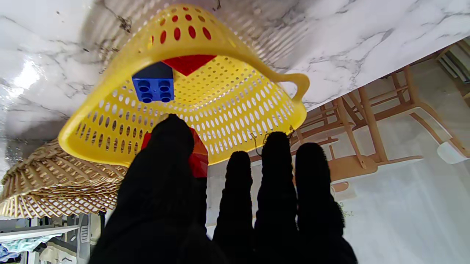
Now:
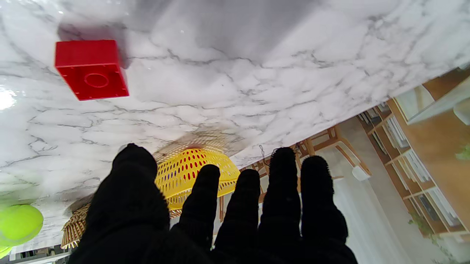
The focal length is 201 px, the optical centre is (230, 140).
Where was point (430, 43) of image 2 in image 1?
out of view
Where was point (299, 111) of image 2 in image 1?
out of view
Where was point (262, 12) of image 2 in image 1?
out of view
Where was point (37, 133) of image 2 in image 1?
out of view
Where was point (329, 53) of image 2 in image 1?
out of view
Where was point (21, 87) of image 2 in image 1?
out of view
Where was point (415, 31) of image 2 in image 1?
out of view
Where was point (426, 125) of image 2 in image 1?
out of view
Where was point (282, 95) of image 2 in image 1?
out of view
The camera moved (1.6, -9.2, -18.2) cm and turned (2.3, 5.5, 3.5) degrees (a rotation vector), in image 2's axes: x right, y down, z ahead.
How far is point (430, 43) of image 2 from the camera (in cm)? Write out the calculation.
Match in image 1: out of view, so can't triangulate
Estimated depth ≈ 24.3 cm
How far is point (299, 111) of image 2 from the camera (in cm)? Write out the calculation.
Match in image 1: out of view, so can't triangulate
Estimated depth ≈ 31.7 cm
